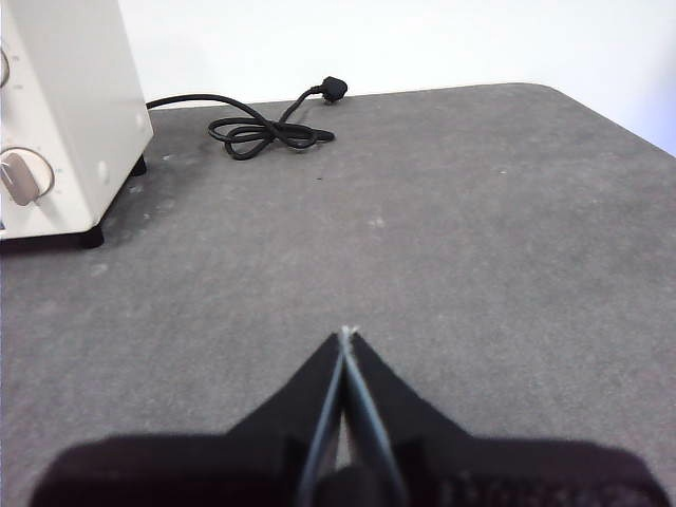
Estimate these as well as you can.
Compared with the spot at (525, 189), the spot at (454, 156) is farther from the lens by 0.071 m.
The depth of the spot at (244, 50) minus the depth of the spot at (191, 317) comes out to 0.356 m.
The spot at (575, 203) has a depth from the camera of 0.431 m.
